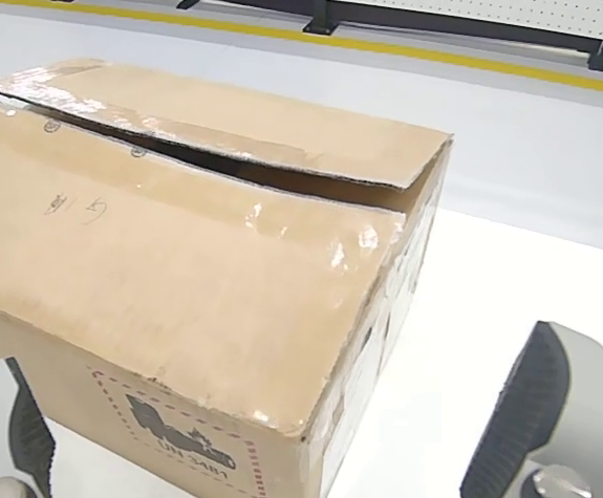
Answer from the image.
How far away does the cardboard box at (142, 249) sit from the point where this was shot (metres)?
roughly 0.253 metres
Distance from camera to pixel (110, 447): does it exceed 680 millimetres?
no
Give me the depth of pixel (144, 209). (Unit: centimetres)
roughly 26.8 centimetres
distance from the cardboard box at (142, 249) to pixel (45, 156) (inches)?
roughly 3.8 inches
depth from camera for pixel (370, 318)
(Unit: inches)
roughly 9.7 inches
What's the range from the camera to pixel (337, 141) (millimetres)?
roughly 304 millimetres
